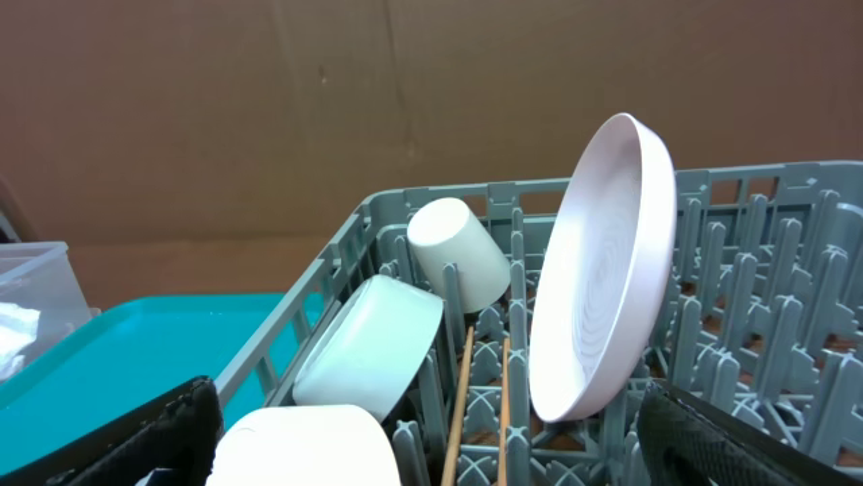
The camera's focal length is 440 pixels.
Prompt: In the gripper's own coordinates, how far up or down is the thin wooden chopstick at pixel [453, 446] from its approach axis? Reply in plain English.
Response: For the arm to point straight at the thin wooden chopstick at pixel [453, 446], its up/down shift in the gripper's own frame is 15.6 cm down.

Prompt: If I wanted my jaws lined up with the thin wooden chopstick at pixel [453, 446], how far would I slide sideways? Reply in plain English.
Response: In the left-right direction, the thin wooden chopstick at pixel [453, 446] is displaced from the claw by 1.5 cm to the right.

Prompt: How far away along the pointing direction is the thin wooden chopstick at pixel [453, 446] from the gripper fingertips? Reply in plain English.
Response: The gripper's remaining advance to be level with the thin wooden chopstick at pixel [453, 446] is 12.1 cm.

